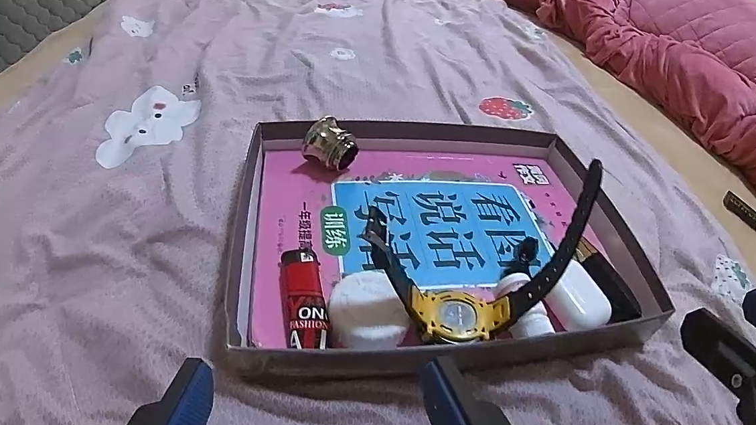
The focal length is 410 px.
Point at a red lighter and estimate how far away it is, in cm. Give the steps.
Position in the image: (303, 302)
Edges: (281, 302), (323, 296)
Apparent span = sqrt((323 - 281)^2 + (302 - 296)^2) = 42 px
Actual span: about 2.5 cm
Distance = focal length * actual span / apparent span = 410 * 2.5 / 42 = 24.4 cm
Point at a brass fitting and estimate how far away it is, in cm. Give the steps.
Position in the image: (331, 144)
Edges: (309, 128), (350, 165)
Apparent span = sqrt((350 - 309)^2 + (165 - 128)^2) = 55 px
Actual span: about 4.4 cm
Distance = focal length * actual span / apparent span = 410 * 4.4 / 55 = 32.8 cm
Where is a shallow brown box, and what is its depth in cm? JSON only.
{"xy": [236, 258], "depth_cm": 24.7}
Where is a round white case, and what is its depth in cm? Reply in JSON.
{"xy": [367, 308], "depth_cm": 22.7}
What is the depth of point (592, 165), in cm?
14.5
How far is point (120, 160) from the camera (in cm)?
34.7
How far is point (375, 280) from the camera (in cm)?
24.2
